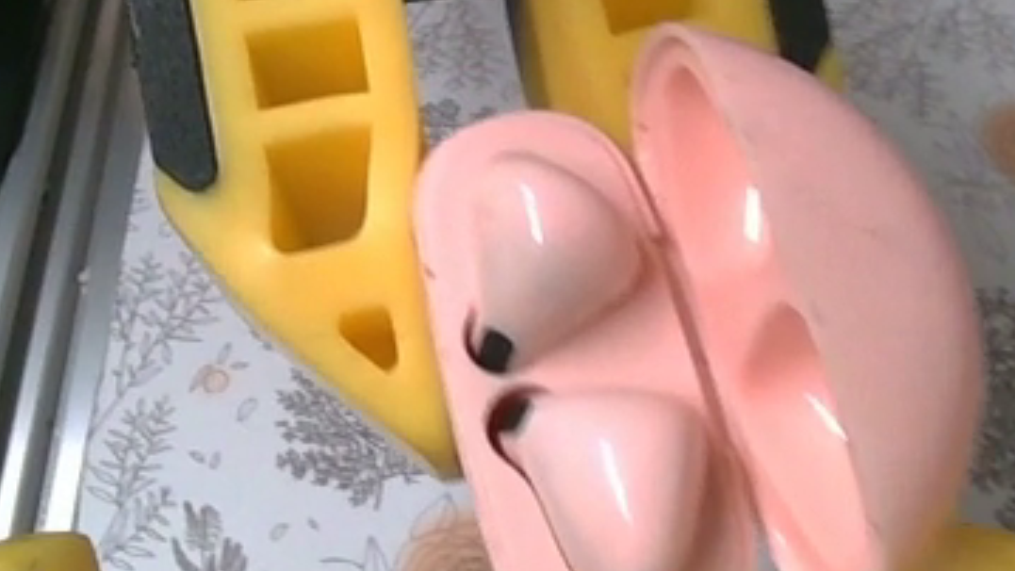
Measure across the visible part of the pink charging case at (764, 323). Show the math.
Actual size: about 4.1 cm
Endpoints: (450, 412), (961, 268)
Apparent size = sqrt((961 - 450)^2 + (412 - 268)^2) = 531 px
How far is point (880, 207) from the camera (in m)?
0.079
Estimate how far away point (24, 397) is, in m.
0.344
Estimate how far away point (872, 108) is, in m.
0.404
